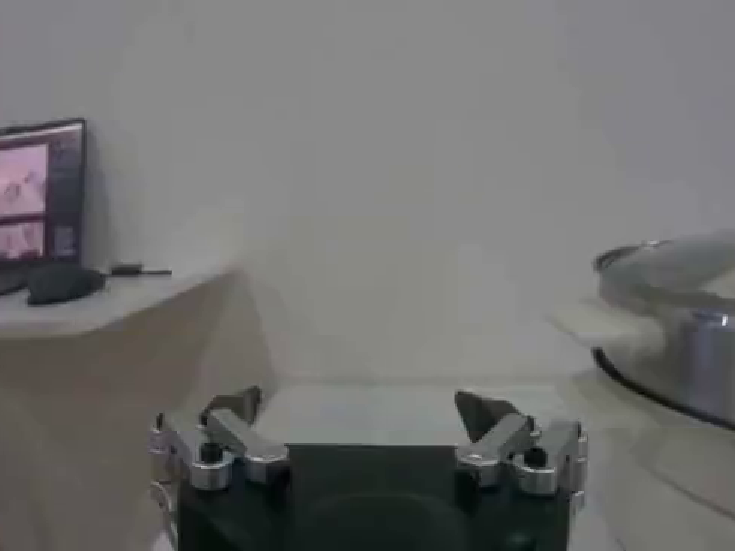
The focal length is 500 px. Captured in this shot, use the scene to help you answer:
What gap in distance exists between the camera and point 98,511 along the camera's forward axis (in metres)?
0.925

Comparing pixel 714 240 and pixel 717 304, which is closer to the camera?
pixel 717 304

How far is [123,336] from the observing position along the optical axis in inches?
33.15

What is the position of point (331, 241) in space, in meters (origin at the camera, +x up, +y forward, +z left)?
(0.051, 0.752, 0.056)

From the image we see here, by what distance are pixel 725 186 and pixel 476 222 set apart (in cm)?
30.0

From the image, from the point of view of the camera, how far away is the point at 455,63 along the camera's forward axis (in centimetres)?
68.3

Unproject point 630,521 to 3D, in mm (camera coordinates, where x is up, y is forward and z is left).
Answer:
(-178, 368, -190)

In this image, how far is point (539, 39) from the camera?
0.657 m

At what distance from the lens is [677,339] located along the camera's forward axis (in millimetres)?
298

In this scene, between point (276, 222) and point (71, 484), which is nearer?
point (276, 222)

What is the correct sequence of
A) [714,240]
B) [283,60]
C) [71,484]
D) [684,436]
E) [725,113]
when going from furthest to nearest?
[71,484] > [283,60] > [725,113] > [714,240] > [684,436]

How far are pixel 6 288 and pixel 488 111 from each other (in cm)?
69.5

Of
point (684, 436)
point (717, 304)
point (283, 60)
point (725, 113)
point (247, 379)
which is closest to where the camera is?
point (717, 304)

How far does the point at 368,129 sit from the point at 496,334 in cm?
34.9

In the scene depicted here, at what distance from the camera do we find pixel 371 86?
708 mm

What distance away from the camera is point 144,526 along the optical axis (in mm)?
908

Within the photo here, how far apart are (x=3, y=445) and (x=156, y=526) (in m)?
0.365

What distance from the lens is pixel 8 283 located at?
0.642m

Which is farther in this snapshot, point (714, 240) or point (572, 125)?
point (572, 125)

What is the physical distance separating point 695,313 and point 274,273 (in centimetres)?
59.3

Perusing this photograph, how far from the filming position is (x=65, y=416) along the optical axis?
2.959 feet

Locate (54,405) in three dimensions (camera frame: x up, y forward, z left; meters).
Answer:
(-0.248, 0.902, 0.600)

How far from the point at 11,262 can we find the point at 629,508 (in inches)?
35.54
